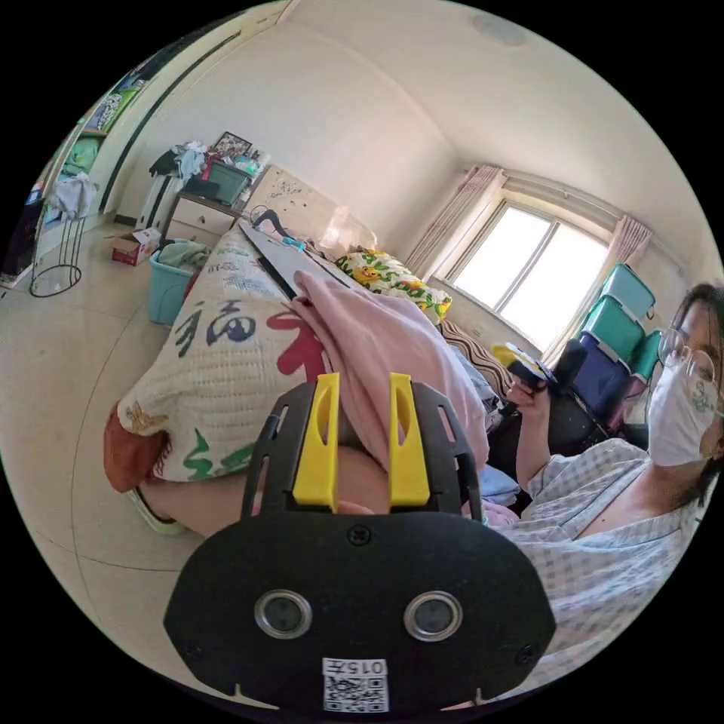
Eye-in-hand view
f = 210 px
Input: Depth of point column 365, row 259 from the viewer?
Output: That's 2.05m.
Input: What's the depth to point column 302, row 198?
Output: 1.95m, roughly.
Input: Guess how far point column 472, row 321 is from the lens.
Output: About 2.21m from the camera.
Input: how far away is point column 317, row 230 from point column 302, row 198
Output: Just about 0.46m.
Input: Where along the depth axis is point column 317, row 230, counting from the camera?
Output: It's 2.29m away.
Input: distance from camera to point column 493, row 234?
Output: It's roughly 2.30m from the lens.
